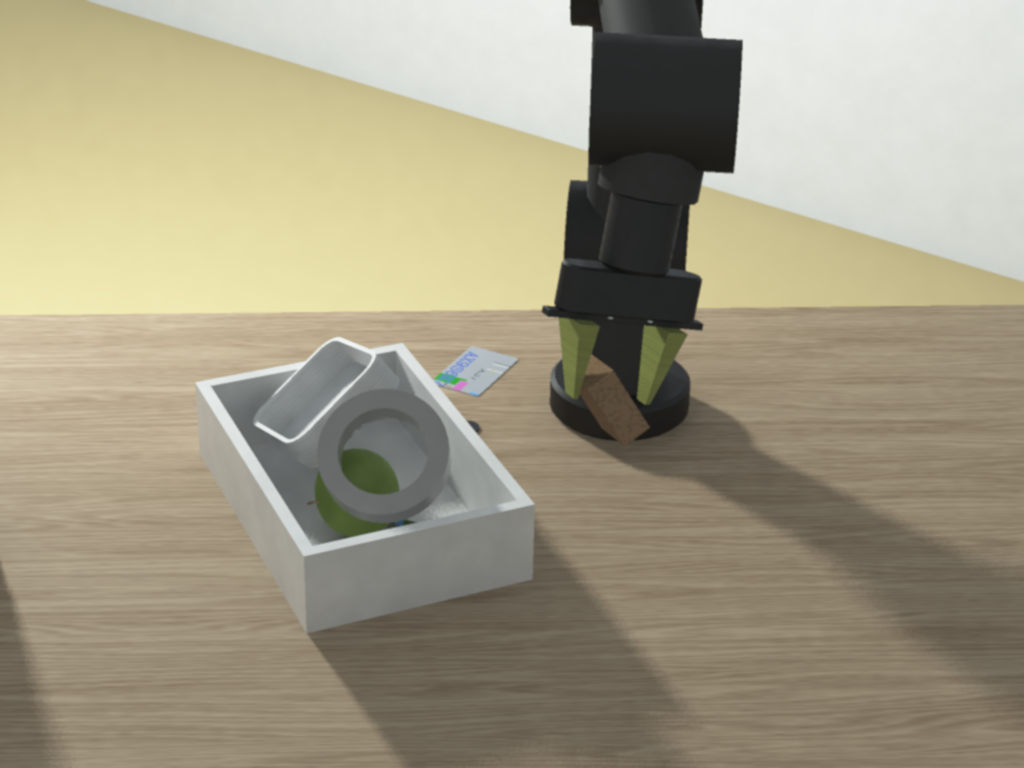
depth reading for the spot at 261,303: 404 centimeters.
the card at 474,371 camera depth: 208 centimeters.
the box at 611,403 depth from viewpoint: 164 centimeters.
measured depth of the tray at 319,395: 192 centimeters.
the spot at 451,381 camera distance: 207 centimeters.
